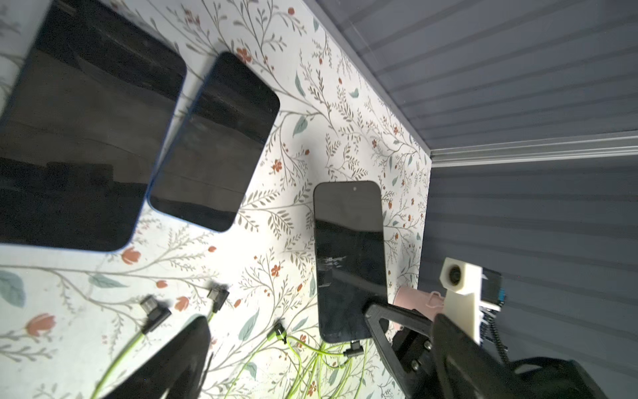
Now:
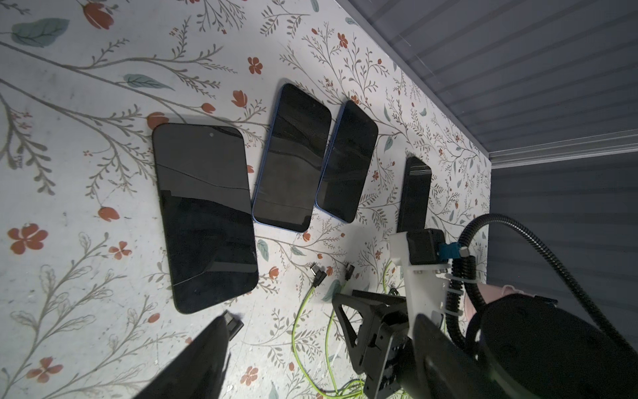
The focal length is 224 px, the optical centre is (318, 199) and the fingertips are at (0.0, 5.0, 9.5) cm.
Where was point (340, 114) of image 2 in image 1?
[208, 68]
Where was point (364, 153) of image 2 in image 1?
[250, 131]
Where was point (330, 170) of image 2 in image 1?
[182, 153]
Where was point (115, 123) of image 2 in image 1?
out of view
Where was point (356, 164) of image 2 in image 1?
[233, 145]
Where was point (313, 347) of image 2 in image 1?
out of view
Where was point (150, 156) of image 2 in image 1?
out of view
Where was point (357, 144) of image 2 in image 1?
[237, 116]
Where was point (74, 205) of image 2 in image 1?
out of view
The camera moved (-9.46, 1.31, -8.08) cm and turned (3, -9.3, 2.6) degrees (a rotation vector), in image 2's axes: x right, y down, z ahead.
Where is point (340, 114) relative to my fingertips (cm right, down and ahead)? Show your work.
Match in image 1: (208, 68)
Lens distortion: small
Corrected for the turn = (208, 68) rotated by (-3, 9.3, -2.6) degrees = (247, 95)
Disparity in x = 247 - 340 = -93 px
Pixels from centre = 247 - 318 = -71 px
Depth = (focal length * move right - pixels from centre * move ahead) / disparity = (224 * (-9.46) - (-71) * (-8.08)) / (-93) = (-2119.04 - 573.68) / (-93) = -2692.72 / (-93) = 29.0 cm
Right of the camera ≈ 2.8 cm
Down from the camera ≈ -10.3 cm
From the fingertips = (right, down, depth) - fingertips = (2.8, -10.3, 29.0) - (0.0, 5.0, 9.5) = (2.8, -15.3, 19.5) cm
Between the fingers? no
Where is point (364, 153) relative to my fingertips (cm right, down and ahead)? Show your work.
Match in image 1: (250, 131)
Lens distortion: small
Corrected for the turn = (250, 131) rotated by (-3, 9.3, -2.6) degrees = (286, 148)
Disparity in x = 286 - 364 = -78 px
Pixels from centre = 286 - 318 = -32 px
Depth = (focal length * move right - pixels from centre * move ahead) / disparity = (224 * (-9.46) - (-32) * (-8.08)) / (-78) = (-2119.04 - 258.56) / (-78) = -2377.6 / (-78) = 30.5 cm
Right of the camera ≈ 6.2 cm
Down from the camera ≈ -5.8 cm
From the fingertips = (right, down, depth) - fingertips = (6.2, -5.8, 30.5) - (0.0, 5.0, 9.5) = (6.2, -10.8, 21.0) cm
Between the fingers? no
